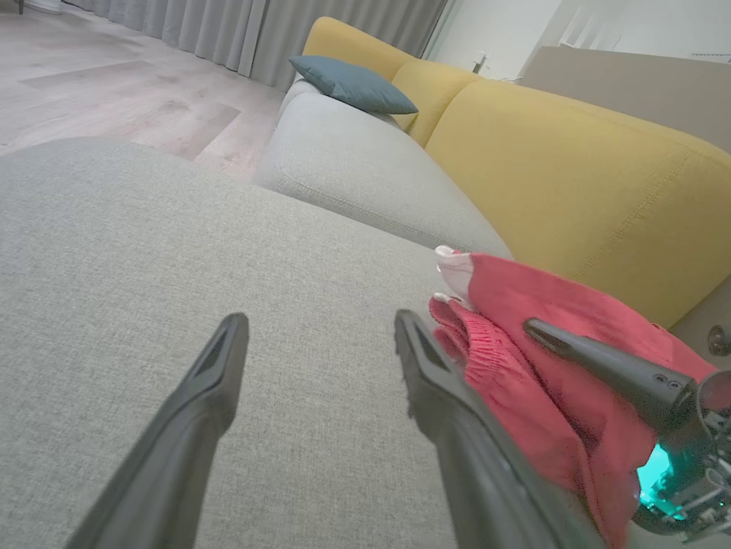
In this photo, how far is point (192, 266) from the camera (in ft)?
0.868

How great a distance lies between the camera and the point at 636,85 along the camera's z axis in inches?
46.75

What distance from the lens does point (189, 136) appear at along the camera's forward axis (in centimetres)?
153.7

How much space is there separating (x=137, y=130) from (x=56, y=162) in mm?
1284

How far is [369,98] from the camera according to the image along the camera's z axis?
167.4 centimetres

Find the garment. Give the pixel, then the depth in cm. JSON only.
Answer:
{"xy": [517, 304], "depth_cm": 25.2}

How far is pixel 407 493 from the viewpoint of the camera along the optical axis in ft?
0.666

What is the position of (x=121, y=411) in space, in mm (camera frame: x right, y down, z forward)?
(-118, 67, 164)

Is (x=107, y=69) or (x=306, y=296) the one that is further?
(x=107, y=69)

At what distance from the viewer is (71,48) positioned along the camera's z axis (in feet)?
6.172

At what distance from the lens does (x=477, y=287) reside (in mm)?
262

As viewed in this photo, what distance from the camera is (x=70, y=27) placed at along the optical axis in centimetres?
223.5

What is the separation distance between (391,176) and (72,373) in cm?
70.8

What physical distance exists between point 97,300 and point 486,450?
0.230 meters

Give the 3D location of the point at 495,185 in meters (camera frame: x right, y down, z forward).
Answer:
(0.353, -0.244, 1.082)

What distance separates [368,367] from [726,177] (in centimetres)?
77.1

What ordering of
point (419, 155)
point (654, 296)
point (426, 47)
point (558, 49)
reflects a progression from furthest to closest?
point (426, 47), point (558, 49), point (419, 155), point (654, 296)

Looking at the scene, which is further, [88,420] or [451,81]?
[451,81]
